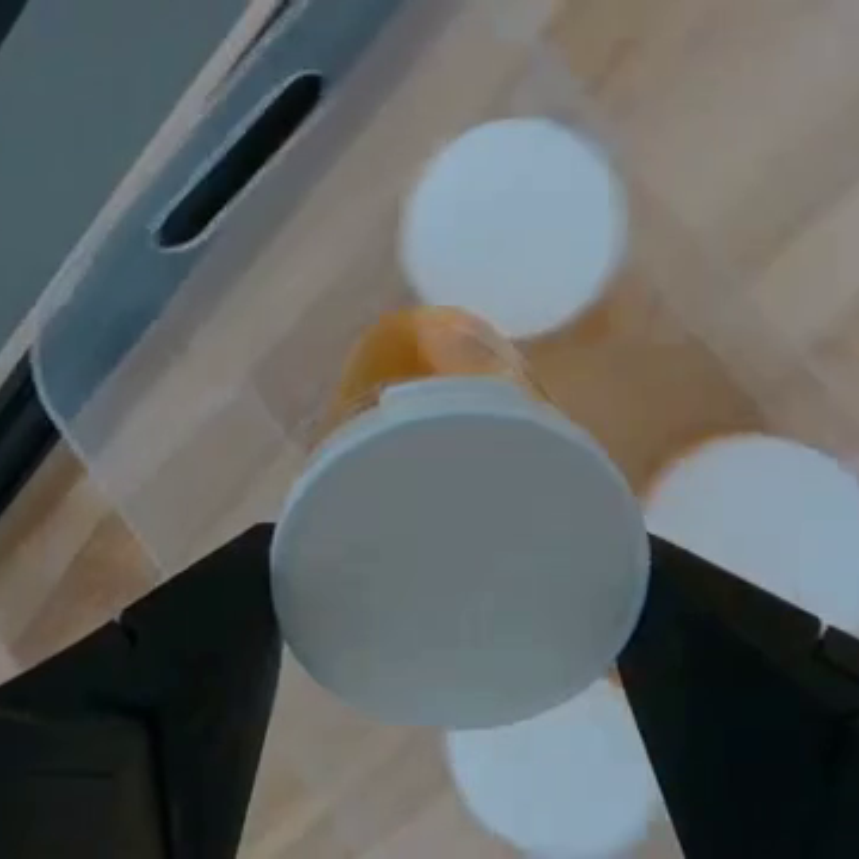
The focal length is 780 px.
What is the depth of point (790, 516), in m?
0.144
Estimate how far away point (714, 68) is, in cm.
20.4
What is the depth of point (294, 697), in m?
0.259
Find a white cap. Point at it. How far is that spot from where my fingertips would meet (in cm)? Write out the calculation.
Where the fingertips would meet: pixel (457, 573), depth: about 11.0 cm
White cap: pixel (456, 554), depth: about 8.7 cm
Ahead = object depth - fingertip depth = 8.7 - 11.0 = -2.3 cm
Right of the fingertips: about -0.2 cm
Down from the fingertips: about -0.6 cm
Distance = sqrt(ahead^2 + right^2 + down^2) = sqrt((-2.3)^2 + (-0.2)^2 + (-0.6)^2) = 2.4 cm
